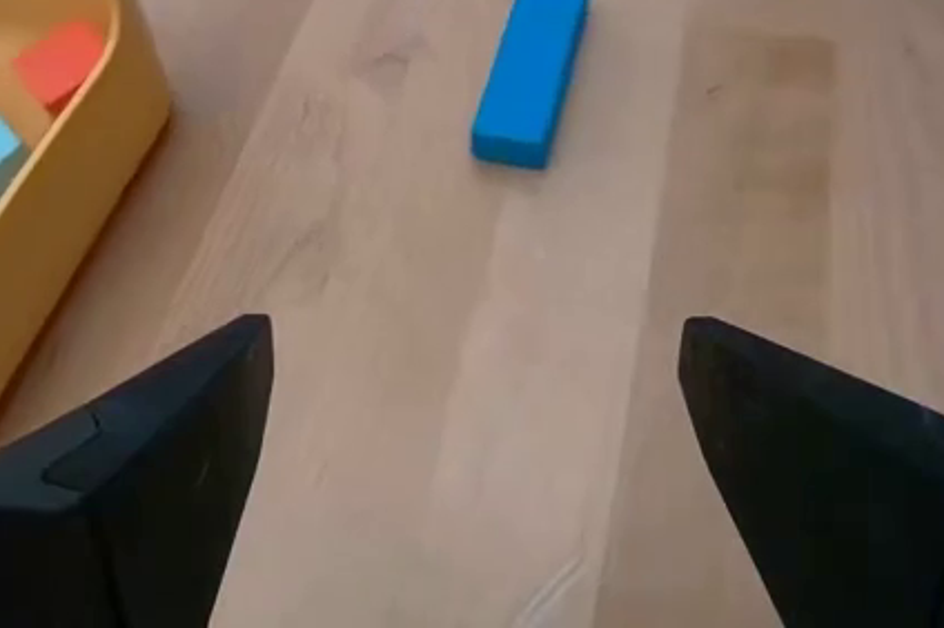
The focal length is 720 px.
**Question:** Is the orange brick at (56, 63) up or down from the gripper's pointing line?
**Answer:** Up

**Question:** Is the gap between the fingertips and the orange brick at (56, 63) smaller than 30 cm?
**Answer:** Yes

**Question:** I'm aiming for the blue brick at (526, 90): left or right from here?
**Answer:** Right

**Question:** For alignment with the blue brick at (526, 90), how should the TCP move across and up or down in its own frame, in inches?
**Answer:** 1.0 in right, 0.8 in up

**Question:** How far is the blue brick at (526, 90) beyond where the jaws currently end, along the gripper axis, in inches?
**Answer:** 5.4 in

